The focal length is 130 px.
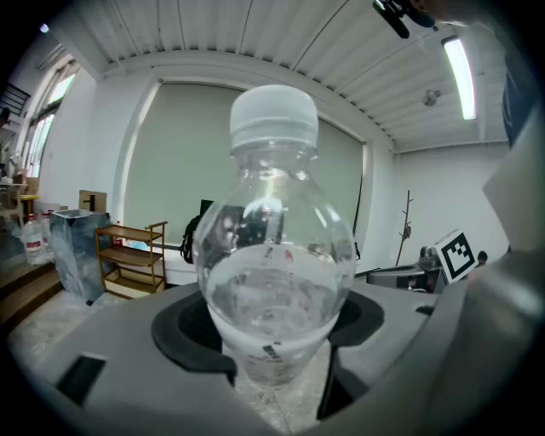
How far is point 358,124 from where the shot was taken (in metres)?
1.832

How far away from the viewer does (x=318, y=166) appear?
181.2 cm

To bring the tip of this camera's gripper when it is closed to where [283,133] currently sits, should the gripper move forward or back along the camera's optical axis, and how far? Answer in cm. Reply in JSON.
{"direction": "back", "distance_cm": 5.2}

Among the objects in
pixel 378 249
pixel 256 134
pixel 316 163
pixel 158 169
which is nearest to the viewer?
pixel 256 134

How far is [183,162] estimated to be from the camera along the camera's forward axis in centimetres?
123.6

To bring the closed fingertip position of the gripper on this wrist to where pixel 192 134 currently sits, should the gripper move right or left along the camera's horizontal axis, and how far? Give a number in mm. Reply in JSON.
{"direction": "left", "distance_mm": 959}

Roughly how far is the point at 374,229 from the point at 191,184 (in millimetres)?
2980

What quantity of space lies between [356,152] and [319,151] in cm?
95.7

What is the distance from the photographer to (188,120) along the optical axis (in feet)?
3.893

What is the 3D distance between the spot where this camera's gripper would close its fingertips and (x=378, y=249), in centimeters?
301.3

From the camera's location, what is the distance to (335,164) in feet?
6.314

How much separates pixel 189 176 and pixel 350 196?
246.9 cm

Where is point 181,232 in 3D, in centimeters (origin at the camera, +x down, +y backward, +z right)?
(18.5, -131.0, -106.0)

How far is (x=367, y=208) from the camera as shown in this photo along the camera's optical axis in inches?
79.36

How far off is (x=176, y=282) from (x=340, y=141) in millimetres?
3155

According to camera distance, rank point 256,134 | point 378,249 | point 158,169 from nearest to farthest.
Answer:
point 256,134, point 158,169, point 378,249

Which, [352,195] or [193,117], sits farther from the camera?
[352,195]

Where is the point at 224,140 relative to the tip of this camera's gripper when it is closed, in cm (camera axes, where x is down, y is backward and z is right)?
(-98.6, -125.3, -59.3)

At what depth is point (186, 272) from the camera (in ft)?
3.811

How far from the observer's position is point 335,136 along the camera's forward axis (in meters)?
1.905

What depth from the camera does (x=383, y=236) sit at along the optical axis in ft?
7.116

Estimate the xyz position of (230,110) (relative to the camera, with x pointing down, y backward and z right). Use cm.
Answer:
(-139.0, -133.9, -55.1)

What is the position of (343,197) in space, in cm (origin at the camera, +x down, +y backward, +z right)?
(-34.3, -202.5, 121.0)

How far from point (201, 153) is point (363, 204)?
2.682 metres

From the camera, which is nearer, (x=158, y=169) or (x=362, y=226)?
(x=158, y=169)

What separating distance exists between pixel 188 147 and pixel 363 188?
112.32 inches

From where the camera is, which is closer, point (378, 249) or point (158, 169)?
point (158, 169)
